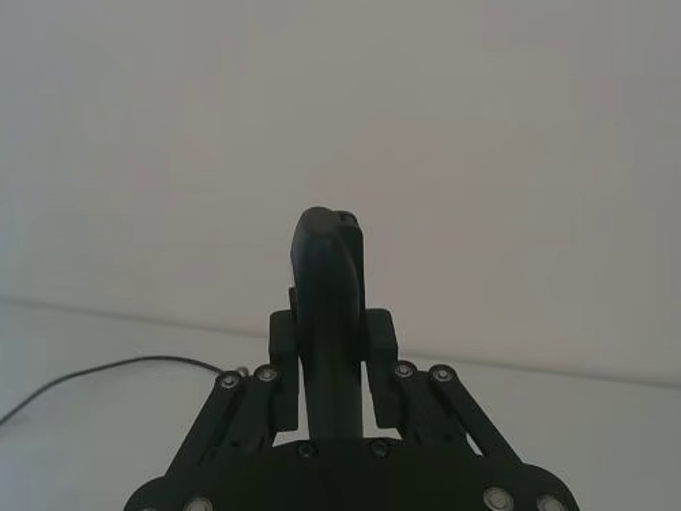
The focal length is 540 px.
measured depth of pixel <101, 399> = 58 centimeters.
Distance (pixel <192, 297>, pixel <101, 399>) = 19 centimeters.
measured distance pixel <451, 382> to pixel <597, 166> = 38 centimeters.
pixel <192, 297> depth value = 72 centimeters.
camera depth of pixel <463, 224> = 53 centimeters.
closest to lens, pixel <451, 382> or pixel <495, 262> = Pixel <451, 382>.
